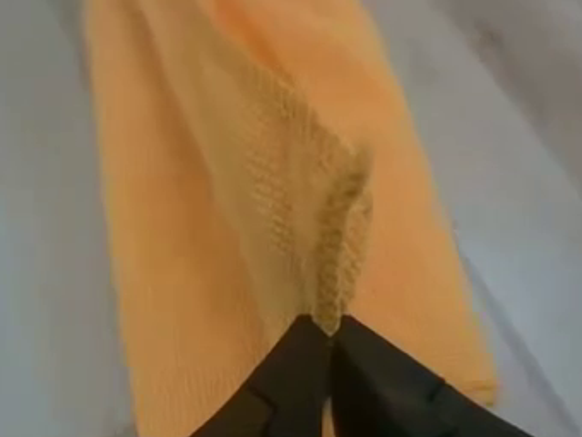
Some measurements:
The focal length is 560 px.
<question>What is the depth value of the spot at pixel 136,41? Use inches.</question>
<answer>Its depth is about 7.9 inches.</answer>
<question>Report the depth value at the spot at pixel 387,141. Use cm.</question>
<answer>Estimated at 17.4 centimetres.</answer>
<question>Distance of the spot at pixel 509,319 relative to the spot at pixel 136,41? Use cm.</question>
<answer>Somewhere around 15.8 centimetres.</answer>
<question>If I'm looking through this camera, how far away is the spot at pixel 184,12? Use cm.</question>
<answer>Close to 18.0 centimetres.</answer>
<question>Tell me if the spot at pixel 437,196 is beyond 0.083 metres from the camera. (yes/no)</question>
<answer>yes</answer>
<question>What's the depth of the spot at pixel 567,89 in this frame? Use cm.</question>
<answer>19.8 centimetres, roughly.</answer>
